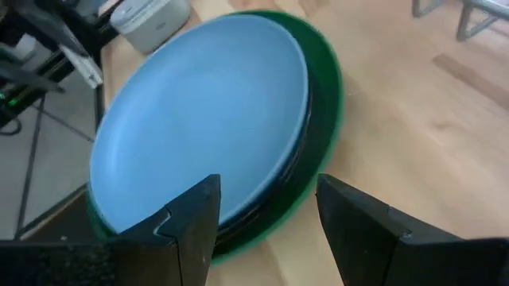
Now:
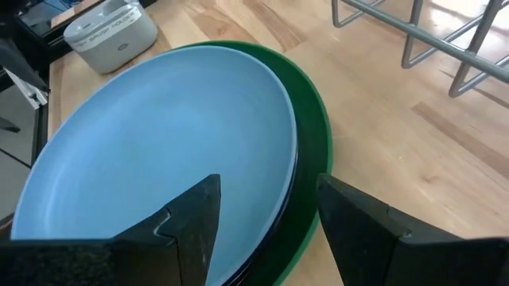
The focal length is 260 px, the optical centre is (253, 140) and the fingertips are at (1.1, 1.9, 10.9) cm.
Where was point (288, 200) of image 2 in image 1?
[300, 148]
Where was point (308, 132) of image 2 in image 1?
[325, 89]
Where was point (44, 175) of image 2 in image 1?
[105, 144]
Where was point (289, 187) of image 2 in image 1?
[297, 141]
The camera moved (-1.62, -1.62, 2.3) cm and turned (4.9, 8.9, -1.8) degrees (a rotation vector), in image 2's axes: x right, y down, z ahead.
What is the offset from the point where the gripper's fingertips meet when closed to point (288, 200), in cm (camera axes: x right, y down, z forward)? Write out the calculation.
Match in image 1: (300, 148)
Lens distortion: small
Corrected for the turn = (300, 148) rotated by (-4.9, -8.9, 1.8) degrees = (259, 171)
Shift in x = 259 - 288 = -29 px
Pixels from centre = 259 - 253 = 6 px
Depth = (focal length * move right - pixels from centre * move ahead) / shift = (260 * (-1.62) - 6 * 2.3) / (-29) = (-421.2 - 13.8) / (-29) = -435 / (-29) = 15.0 cm
Right of the camera = (x - centre x) * depth / focal length = (288 - 253) * 15.0 / 260 = 2.0 cm
Down from the camera = (y - centre y) * depth / focal length = (200 - 140) * 15.0 / 260 = 3.5 cm
From the fingertips = (right, down, depth) - fingertips = (2.0, 3.5, 15.0) - (1.1, 1.9, 10.9) = (0.9, 1.6, 4.1) cm
Would the fingertips close on that exact spot? no
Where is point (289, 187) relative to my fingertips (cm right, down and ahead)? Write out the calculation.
Match in image 1: (297, 141)
Lens distortion: small
Corrected for the turn = (297, 141) rotated by (-4.9, -8.9, 1.8) degrees = (256, 164)
Shift in x = 256 - 289 = -33 px
Pixels from centre = 256 - 253 = 3 px
Depth = (focal length * move right - pixels from centre * move ahead) / shift = (260 * (-1.62) - 3 * 2.3) / (-33) = (-421.2 - 6.9) / (-33) = -428.1 / (-33) = 13.0 cm
Right of the camera = (x - centre x) * depth / focal length = (289 - 253) * 13.0 / 260 = 1.8 cm
Down from the camera = (y - centre y) * depth / focal length = (187 - 140) * 13.0 / 260 = 2.4 cm
From the fingertips = (right, down, depth) - fingertips = (1.8, 2.4, 13.0) - (1.1, 1.9, 10.9) = (0.7, 0.5, 2.1) cm
Would the fingertips close on that exact spot? no
